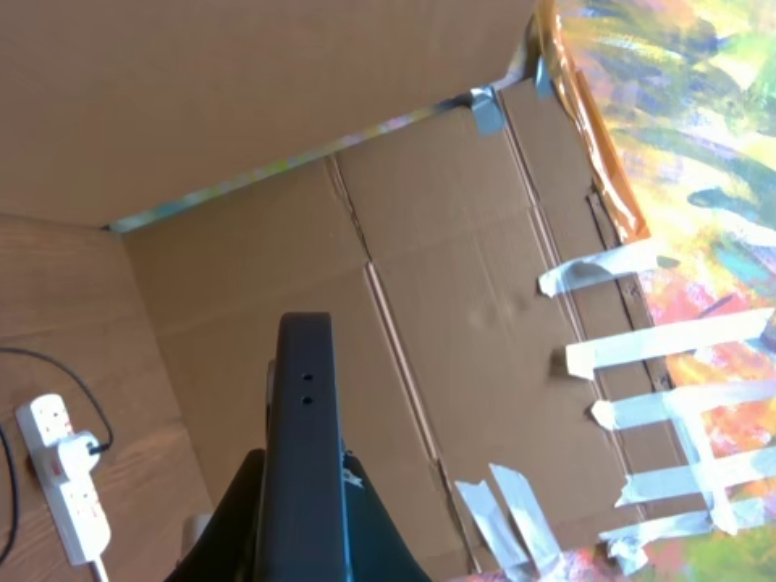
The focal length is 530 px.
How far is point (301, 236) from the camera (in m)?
0.971
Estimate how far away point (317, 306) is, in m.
0.970
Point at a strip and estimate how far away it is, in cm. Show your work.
Location: (674, 338)
Endpoints: (566, 365), (768, 320)
Size in pixels = √((768 − 566)² + (365 − 320)²) = 207 px
Real size ≈ 33.8 cm
Distance from the camera = focal length × real size ÷ size in pixels = 530 × 33.8 ÷ 207 = 86.5 cm
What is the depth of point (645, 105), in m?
0.893
